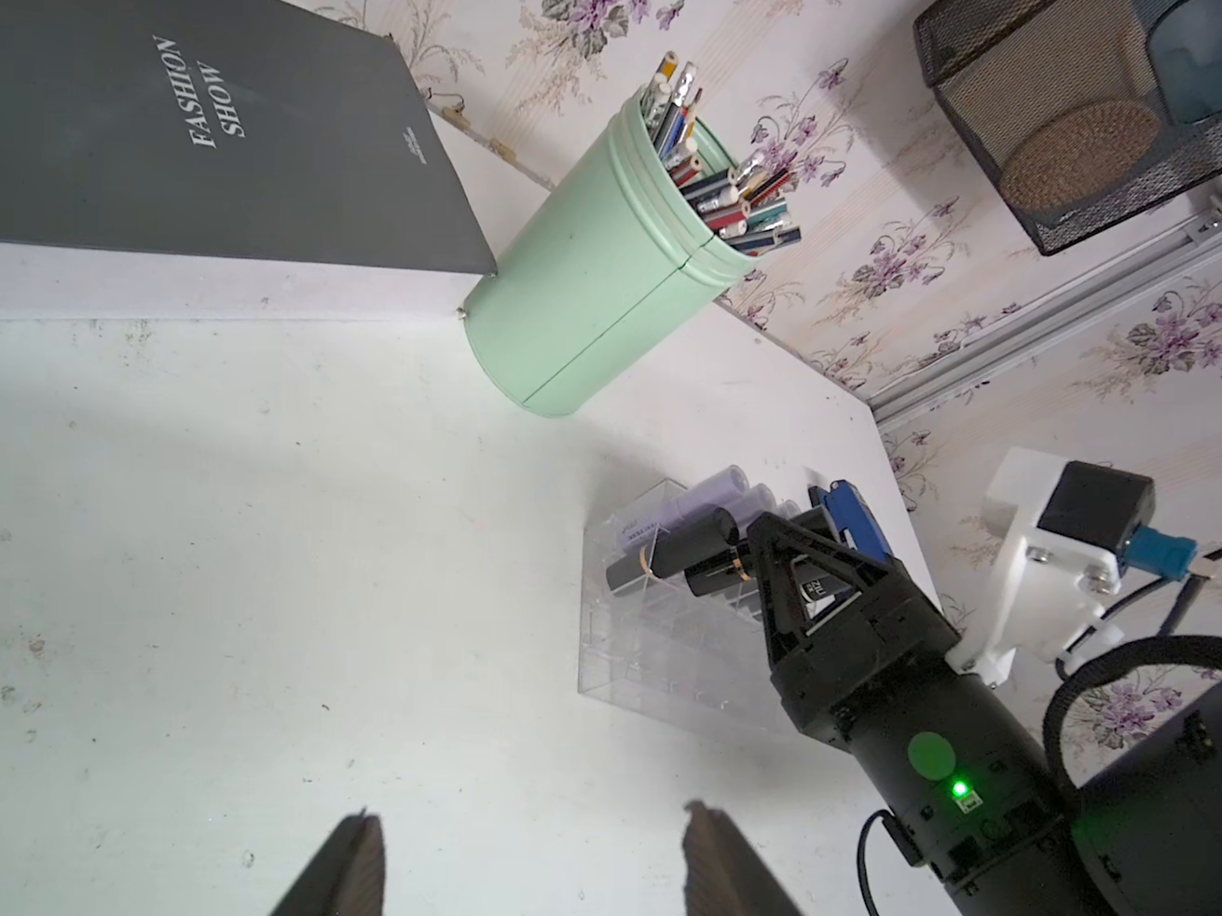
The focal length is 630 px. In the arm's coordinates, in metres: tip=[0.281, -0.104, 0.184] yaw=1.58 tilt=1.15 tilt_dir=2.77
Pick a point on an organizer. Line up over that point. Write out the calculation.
Organizer: pixel (665, 673)
Going straight down, the gripper lands at: (208, 867)
Error right in the image: about 0.237 m
Error up in the image: about 0.102 m
Image right, in the arm's axes = (cos(yaw), sin(yaw)) = (cos(1.58), sin(1.58)) = (-0.009, 1.000)
Image up, in the arm's axes = (-sin(yaw), cos(yaw)) = (-1.000, -0.009)
Move = error right * image right + error up * image up = 0.237 * (-0.009, 1.000) + 0.102 * (-1.000, -0.009) = (-0.104, 0.236) m
New position = tip + move = (0.281, -0.104) + (-0.104, 0.236) = (0.177, 0.132) m
Distance to move = sqrt((-0.104)^2 + 0.236^2) = 0.258 m
Lined up before moving (within 0.02 m)? 0.258 >= 0.02, so no
